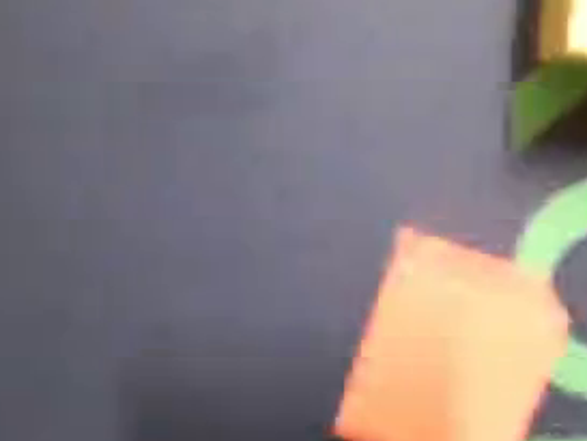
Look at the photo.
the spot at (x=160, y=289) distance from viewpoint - 5.2 inches
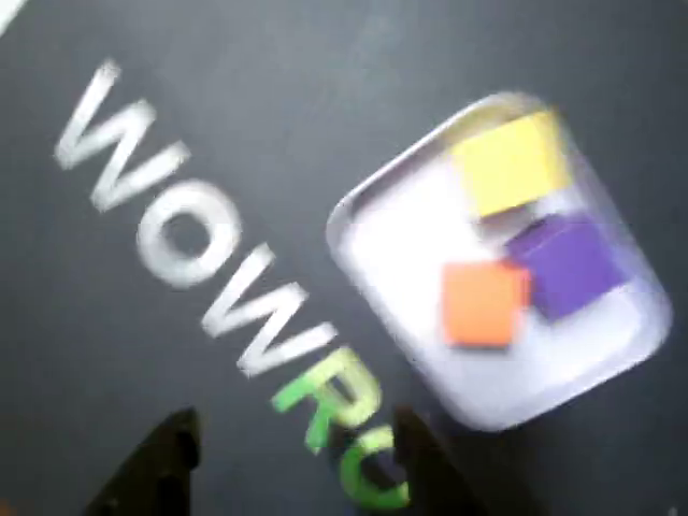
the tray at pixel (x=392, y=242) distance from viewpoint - 6.4 inches
